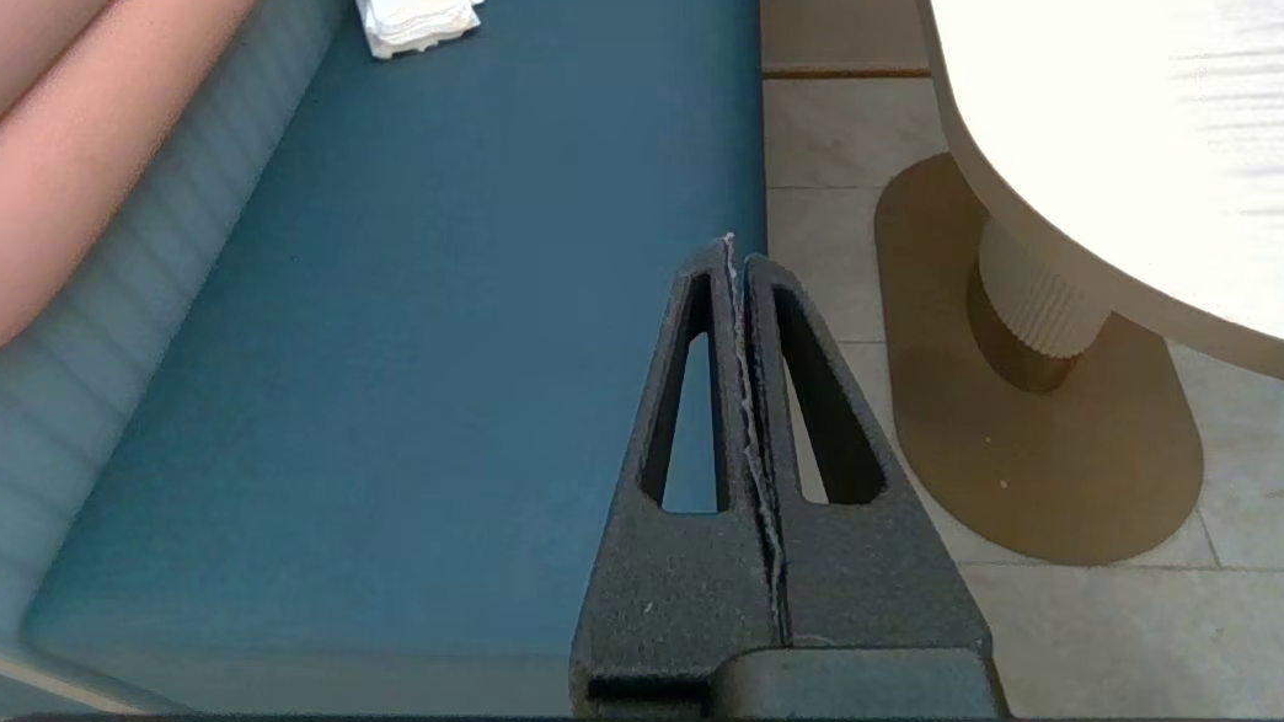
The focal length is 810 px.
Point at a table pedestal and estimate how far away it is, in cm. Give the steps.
Pixel: (1047, 432)
Endpoints: (881, 276), (1176, 528)
Size in the image = sqrt((1176 - 881)^2 + (528 - 276)^2) = 388 px
Real size: about 51.5 cm
Distance = focal length * real size / size in the image = 810 * 51.5 / 388 = 107.5 cm
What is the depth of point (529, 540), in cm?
55.1
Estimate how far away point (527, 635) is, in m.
0.516
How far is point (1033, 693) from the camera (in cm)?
91.0
